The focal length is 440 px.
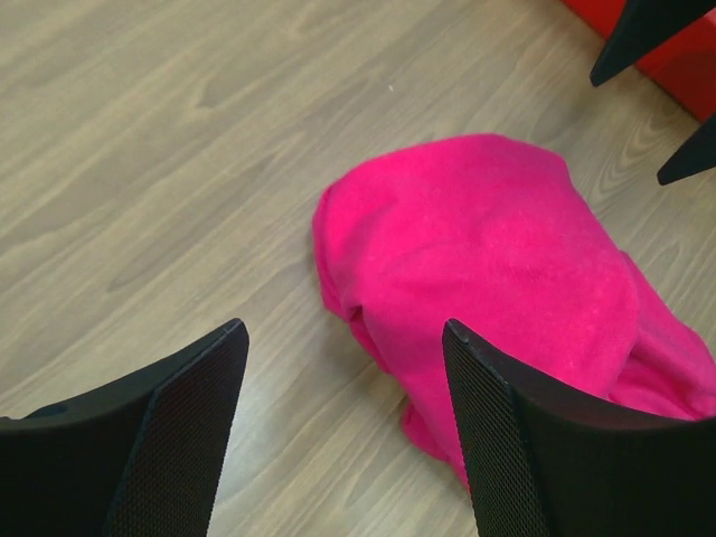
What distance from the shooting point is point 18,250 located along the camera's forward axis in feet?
0.978

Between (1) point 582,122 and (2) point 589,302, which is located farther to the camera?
(1) point 582,122

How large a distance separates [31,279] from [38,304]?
19 millimetres

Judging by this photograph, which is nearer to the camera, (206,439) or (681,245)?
(206,439)

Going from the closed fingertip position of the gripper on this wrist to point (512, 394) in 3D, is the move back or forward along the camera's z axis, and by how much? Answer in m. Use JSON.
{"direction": "back", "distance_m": 0.065}

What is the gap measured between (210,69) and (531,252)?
286 millimetres

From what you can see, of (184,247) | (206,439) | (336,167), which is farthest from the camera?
(336,167)

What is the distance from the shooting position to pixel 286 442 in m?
0.286

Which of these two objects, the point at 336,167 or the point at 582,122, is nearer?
the point at 336,167

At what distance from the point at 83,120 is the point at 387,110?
0.236 metres

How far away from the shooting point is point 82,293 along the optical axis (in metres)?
0.295

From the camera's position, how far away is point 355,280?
23.4 cm

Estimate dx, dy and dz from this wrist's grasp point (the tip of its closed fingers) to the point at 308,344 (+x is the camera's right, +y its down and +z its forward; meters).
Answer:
(-0.030, 0.030, 0.155)

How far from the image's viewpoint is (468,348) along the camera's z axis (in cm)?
11.6

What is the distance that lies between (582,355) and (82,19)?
44.5 centimetres

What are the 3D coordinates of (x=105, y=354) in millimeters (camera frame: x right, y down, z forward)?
(-169, 53, 287)

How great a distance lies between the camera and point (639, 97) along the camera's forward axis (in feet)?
1.300

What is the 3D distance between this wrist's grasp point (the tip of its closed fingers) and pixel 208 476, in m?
0.060

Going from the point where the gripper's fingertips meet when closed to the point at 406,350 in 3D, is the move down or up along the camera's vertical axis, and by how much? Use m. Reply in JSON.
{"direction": "down", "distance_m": 0.023}

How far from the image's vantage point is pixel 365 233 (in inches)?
10.16

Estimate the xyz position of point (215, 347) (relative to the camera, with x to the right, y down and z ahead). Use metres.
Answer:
(-0.039, 0.020, 0.118)

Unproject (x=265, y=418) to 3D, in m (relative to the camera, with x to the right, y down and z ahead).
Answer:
(-0.063, 0.096, 0.288)

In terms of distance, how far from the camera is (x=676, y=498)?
4.4 cm

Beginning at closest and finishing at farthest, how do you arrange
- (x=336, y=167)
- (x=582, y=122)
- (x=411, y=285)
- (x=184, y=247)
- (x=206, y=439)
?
(x=206, y=439), (x=411, y=285), (x=184, y=247), (x=336, y=167), (x=582, y=122)

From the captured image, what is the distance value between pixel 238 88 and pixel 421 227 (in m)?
0.201

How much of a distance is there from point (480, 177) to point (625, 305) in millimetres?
118

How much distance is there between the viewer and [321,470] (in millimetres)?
284
